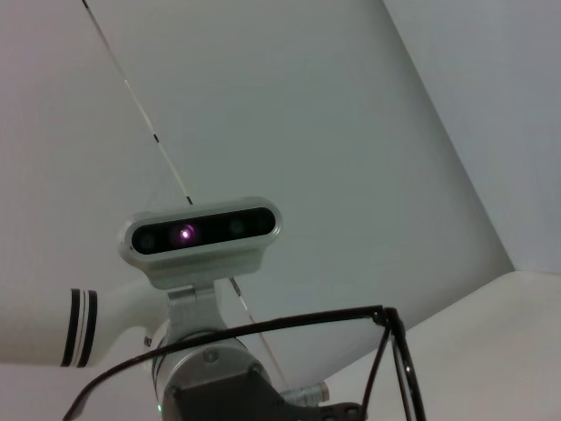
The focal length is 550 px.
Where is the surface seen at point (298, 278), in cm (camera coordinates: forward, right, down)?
(76.6, 2.5, 9.5)

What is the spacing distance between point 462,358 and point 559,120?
288mm

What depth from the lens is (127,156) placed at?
0.71 metres

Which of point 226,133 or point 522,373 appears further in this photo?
point 226,133

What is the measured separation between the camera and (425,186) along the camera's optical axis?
2.707 feet

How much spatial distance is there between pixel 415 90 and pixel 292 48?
19.6cm

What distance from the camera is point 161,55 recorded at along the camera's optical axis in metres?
0.73

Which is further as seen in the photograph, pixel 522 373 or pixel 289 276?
pixel 289 276

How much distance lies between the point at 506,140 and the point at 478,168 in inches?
3.01

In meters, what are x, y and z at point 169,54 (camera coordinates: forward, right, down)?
(0.729, -0.146, -0.205)

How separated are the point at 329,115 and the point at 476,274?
1.103 ft

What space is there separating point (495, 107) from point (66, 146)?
53.2cm

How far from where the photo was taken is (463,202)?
2.765 feet

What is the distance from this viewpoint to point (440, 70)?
2.377 feet

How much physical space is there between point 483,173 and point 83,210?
1.722 ft

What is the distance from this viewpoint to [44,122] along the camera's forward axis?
69.1cm

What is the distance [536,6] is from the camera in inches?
22.04

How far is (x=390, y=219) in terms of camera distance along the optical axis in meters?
0.81

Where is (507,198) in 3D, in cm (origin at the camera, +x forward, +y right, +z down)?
(73.1, 30.2, -1.6)

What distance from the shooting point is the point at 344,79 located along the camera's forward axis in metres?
0.79
